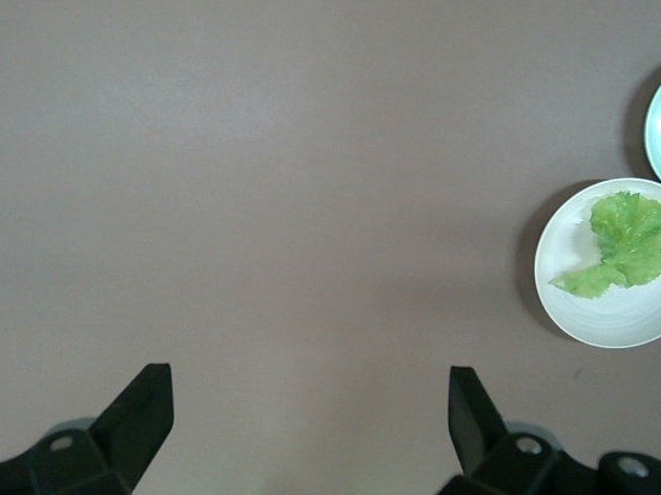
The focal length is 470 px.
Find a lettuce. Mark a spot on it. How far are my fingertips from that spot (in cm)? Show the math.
Where the fingertips would meet: pixel (310, 392), depth ≈ 16.4 cm
Lettuce: pixel (628, 222), depth ≈ 61.2 cm
Forward = object depth - fingertip depth = 61.2 - 16.4 = 44.8 cm
Right of the fingertips ≈ 39.0 cm
Down from the fingertips ≈ -5.2 cm
Straight-line distance = sqrt(forward^2 + right^2 + down^2) = sqrt(44.8^2 + 39.0^2 + (-5.2)^2) = 59.6 cm
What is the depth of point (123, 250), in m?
0.644
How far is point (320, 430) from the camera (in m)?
0.675
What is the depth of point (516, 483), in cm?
9.1
